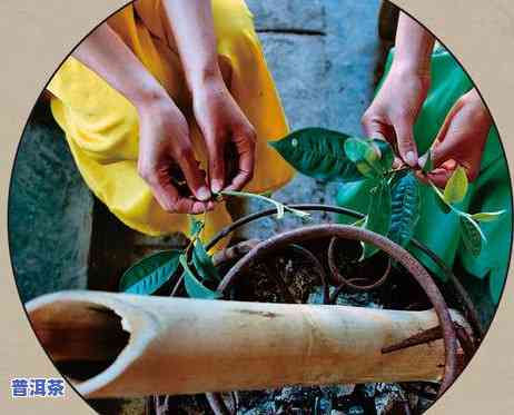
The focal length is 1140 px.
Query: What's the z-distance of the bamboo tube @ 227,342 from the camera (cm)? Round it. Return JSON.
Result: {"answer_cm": 129}
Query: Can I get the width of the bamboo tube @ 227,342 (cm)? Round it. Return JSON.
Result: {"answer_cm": 10}
